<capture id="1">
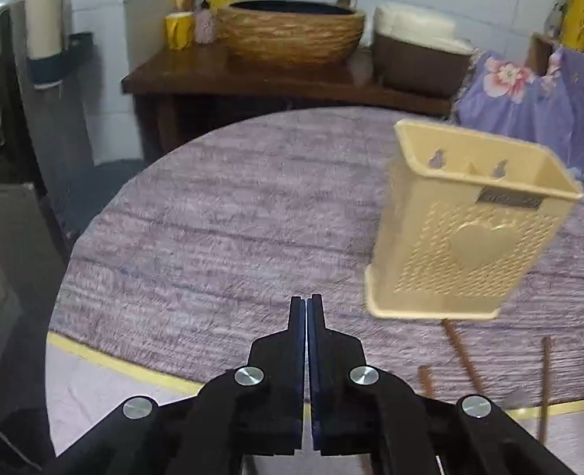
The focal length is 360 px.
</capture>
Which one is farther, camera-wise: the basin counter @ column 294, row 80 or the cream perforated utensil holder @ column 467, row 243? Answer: The basin counter.
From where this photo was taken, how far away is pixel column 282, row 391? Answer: Approximately 7.9 centimetres.
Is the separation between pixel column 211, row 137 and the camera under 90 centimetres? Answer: Yes.
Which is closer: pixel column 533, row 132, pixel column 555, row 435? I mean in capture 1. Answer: Pixel column 555, row 435.
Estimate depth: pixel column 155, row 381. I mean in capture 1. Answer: Approximately 24.7 centimetres.
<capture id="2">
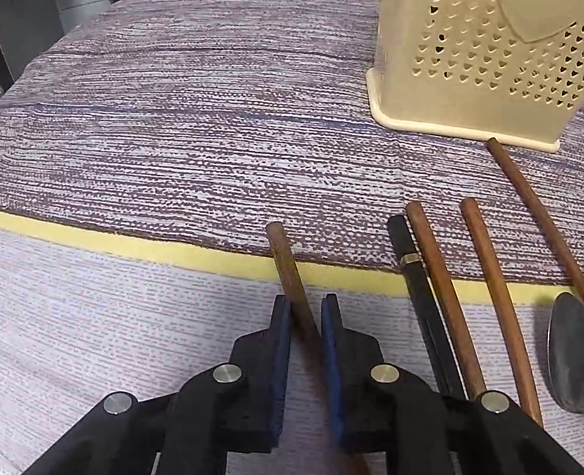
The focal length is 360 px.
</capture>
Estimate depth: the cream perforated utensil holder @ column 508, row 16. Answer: Approximately 11.7 centimetres.
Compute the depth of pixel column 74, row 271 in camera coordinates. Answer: Approximately 13.8 centimetres.
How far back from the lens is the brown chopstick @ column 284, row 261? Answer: Approximately 14.1 centimetres.
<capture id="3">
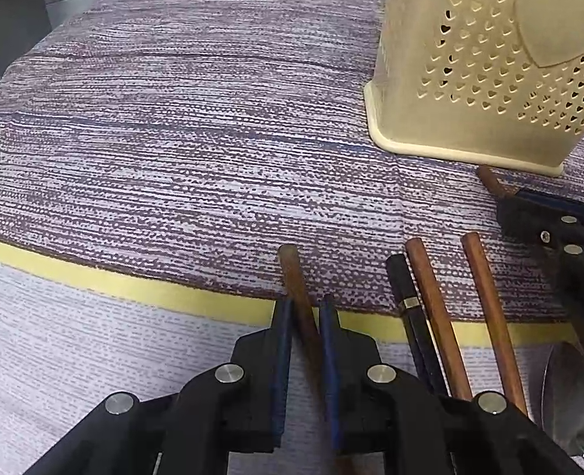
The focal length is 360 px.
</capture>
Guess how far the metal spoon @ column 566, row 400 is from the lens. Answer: Approximately 10.0 centimetres.
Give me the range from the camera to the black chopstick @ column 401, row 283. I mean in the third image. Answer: Approximately 13.4 centimetres.
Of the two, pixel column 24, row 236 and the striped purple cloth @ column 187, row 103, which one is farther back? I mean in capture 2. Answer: The striped purple cloth @ column 187, row 103.
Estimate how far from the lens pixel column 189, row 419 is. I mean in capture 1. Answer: Approximately 6.6 centimetres.
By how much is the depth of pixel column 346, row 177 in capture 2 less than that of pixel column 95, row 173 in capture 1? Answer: 70.4 centimetres.
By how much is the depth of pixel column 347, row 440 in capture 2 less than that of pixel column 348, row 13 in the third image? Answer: 19.8 centimetres.
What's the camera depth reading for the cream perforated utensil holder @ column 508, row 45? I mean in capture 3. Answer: Approximately 11.4 centimetres.
